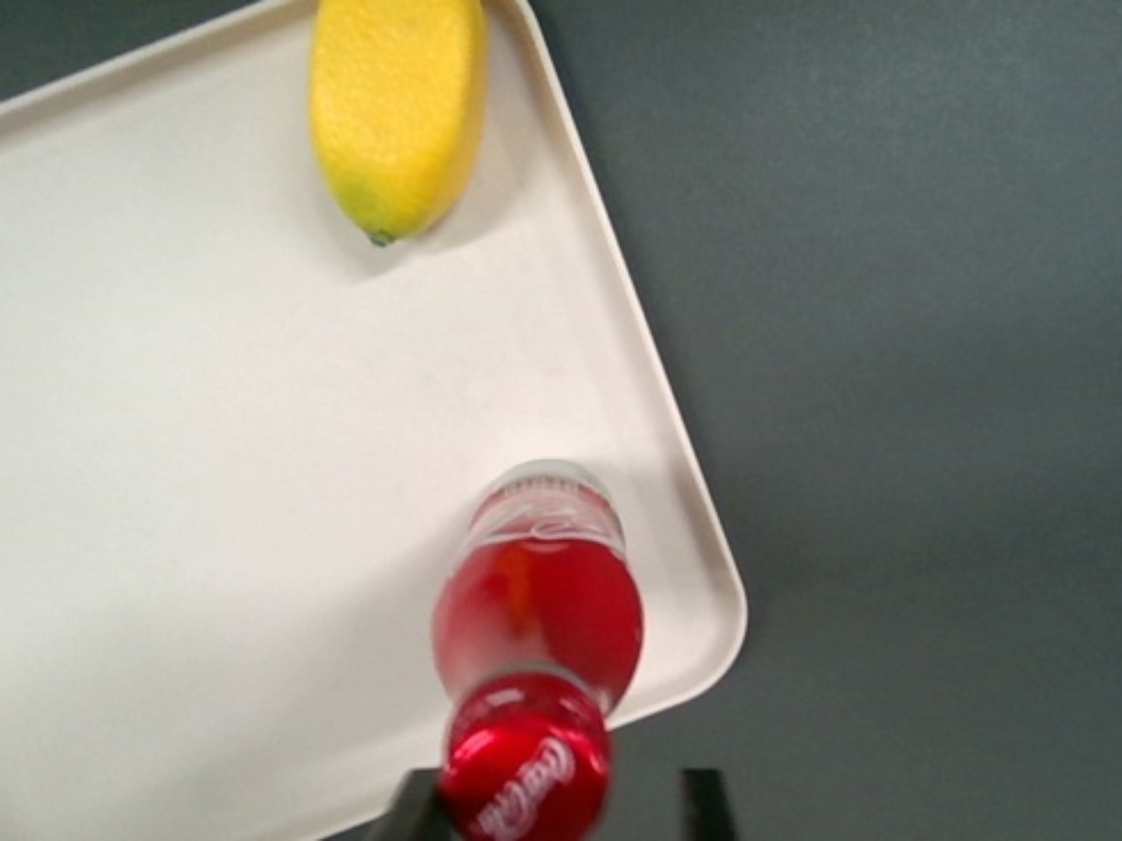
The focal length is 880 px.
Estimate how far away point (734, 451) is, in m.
0.311
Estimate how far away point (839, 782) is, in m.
0.337
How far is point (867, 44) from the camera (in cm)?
29.1
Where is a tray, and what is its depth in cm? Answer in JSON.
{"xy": [211, 419], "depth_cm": 29.5}
